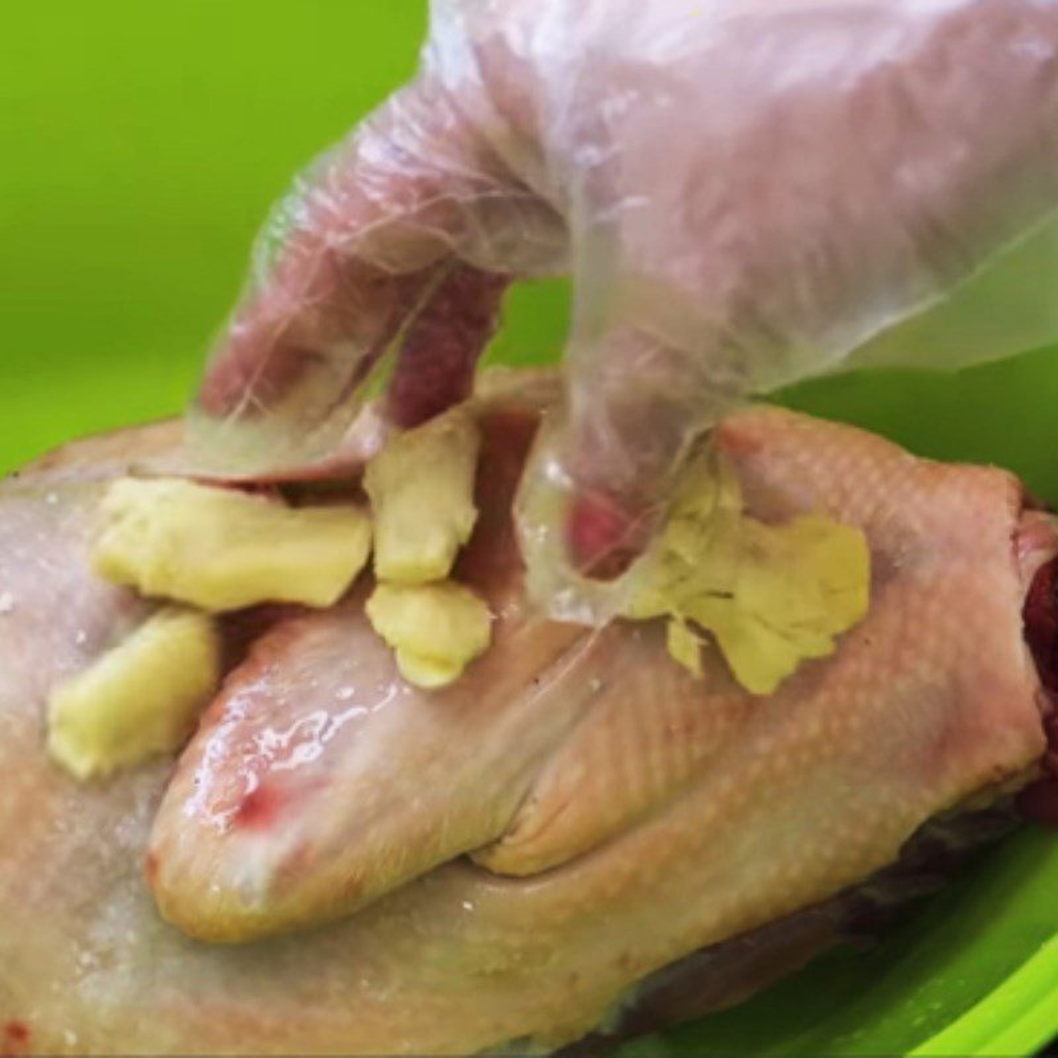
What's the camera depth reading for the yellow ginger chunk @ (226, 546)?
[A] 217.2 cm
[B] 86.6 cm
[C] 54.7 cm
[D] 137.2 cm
[C]
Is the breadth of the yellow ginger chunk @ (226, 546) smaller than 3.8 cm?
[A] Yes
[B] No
[A]
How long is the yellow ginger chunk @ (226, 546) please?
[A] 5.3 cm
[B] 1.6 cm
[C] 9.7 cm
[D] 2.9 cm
[A]
